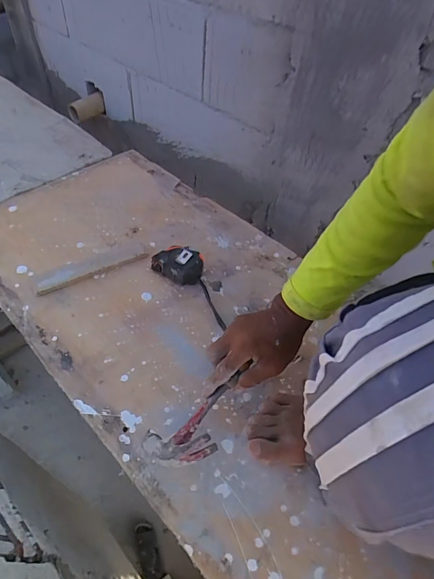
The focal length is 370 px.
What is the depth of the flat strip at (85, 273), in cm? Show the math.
Edges: (35, 287), (143, 247)
Physical span ~ 21.0 cm
Apparent span = sqrt((143 - 35)**2 + (287 - 247)**2) = 115 px
Distance from the camera = focal length * physical span / apparent span = 370 * 21.0 / 115 = 67.6 cm
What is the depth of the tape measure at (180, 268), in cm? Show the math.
Edges: (151, 265), (203, 265)
Physical span ~ 9.7 cm
Apparent span = 203 - 151 = 52 px
Distance from the camera = focal length * physical span / apparent span = 370 * 9.7 / 52 = 69.0 cm
